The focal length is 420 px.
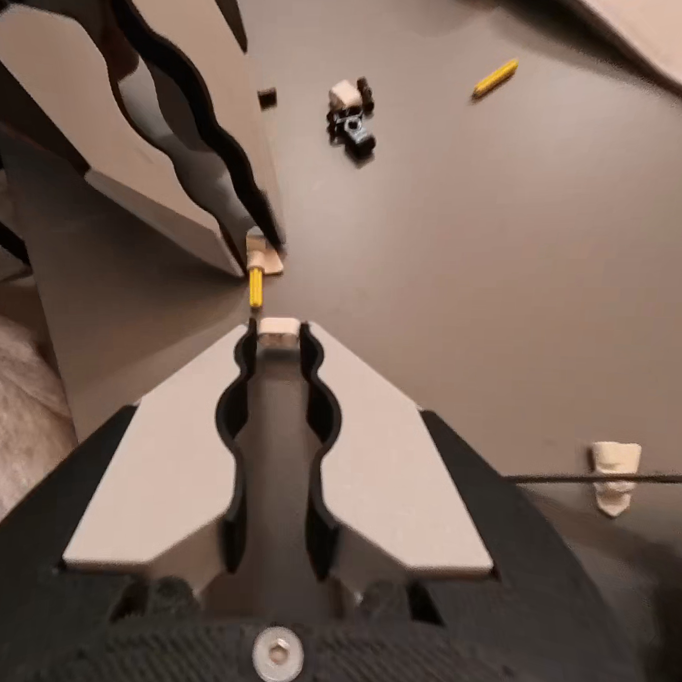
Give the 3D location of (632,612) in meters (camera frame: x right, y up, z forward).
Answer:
(0.084, -0.081, 0.135)

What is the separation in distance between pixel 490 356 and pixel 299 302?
0.241ft

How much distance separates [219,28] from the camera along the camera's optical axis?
0.14 metres

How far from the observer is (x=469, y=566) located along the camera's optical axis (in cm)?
6.5

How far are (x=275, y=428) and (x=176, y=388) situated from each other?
0.199 ft

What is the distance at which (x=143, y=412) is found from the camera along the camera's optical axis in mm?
86

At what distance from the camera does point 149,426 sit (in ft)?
0.27

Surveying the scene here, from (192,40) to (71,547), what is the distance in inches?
5.78

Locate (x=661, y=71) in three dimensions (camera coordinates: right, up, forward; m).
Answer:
(0.130, 0.111, 0.206)

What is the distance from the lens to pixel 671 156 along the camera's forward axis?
7.70 inches

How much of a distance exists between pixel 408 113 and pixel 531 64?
6.0 cm

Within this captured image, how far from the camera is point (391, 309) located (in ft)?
0.55

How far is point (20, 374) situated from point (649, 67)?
1.012 ft

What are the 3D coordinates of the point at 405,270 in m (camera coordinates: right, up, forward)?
(0.024, 0.027, 0.175)

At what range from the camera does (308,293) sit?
0.557ft

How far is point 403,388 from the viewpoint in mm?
157

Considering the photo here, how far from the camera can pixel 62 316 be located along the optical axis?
6.38 inches
